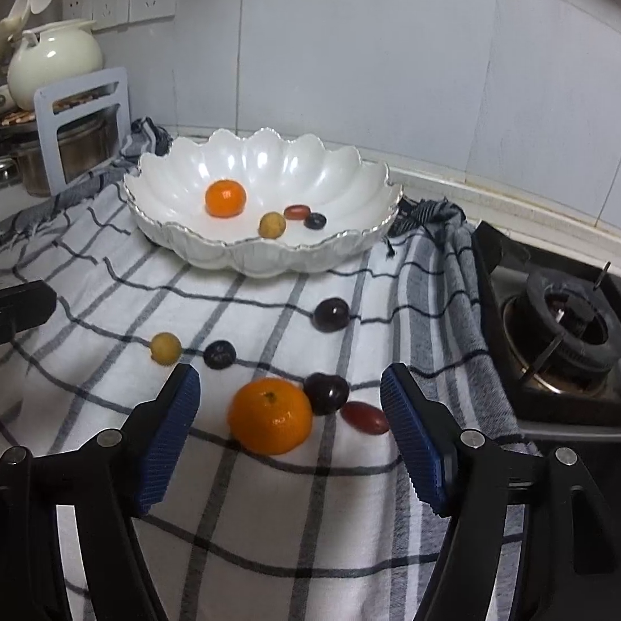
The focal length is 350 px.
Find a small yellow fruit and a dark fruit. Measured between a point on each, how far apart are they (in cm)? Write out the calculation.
Small yellow fruit: pixel (164, 345), depth ≈ 22.1 cm
Dark fruit: pixel (327, 392), depth ≈ 20.0 cm
Offset in the image plane ≈ 10.9 cm
Depth offset = 22.1 - 20.0 = 2.1 cm
Total distance = sqrt(offset in the image plane^2 + depth offset^2) = sqrt(10.9^2 + 2.1^2) = 11.1 cm
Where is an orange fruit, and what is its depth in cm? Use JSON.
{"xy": [271, 415], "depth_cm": 17.1}
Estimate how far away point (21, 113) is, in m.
0.36
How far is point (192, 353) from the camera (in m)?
0.24
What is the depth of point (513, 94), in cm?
34.3
